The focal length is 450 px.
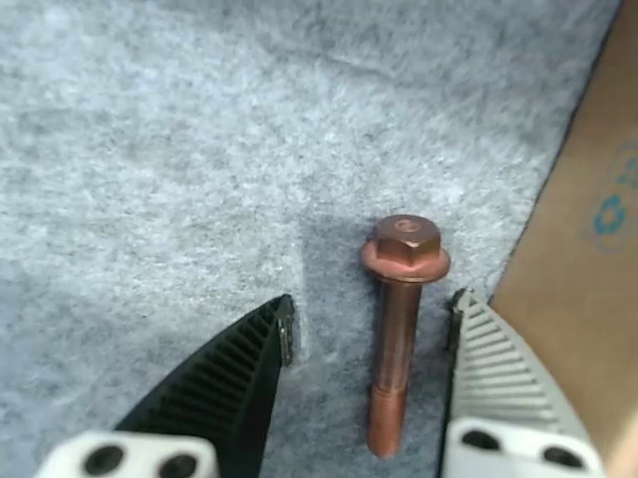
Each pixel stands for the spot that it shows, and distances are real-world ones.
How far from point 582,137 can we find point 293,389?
0.096 meters

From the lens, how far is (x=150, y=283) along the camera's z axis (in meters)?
0.115

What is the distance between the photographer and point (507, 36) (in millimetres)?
94

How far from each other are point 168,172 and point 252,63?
3.1 centimetres

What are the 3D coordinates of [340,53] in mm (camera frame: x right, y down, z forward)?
(4, -39, 95)

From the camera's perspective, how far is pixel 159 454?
0.072m

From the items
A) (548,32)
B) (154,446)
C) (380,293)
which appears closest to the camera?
(154,446)

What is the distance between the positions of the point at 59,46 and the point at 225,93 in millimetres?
36

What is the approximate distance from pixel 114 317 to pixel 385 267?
73 millimetres

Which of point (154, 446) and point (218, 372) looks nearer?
point (154, 446)

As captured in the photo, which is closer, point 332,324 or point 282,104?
point 282,104

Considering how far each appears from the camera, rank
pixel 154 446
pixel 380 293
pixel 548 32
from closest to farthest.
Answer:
pixel 154 446
pixel 548 32
pixel 380 293

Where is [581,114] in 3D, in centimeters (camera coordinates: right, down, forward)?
(5.7, -2.7, 9.8)

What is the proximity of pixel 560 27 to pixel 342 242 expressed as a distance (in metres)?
0.066

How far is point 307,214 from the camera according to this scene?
10.8cm

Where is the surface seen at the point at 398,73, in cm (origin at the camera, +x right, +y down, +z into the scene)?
(1.7, -3.6, 9.7)

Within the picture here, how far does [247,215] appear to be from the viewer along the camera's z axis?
10.8 cm

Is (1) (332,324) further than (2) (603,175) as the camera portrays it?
Yes

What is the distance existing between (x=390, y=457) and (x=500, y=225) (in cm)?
7.9

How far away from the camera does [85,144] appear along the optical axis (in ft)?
0.335

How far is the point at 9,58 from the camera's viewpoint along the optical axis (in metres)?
0.095

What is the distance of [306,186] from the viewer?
0.106m

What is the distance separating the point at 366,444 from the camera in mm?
136
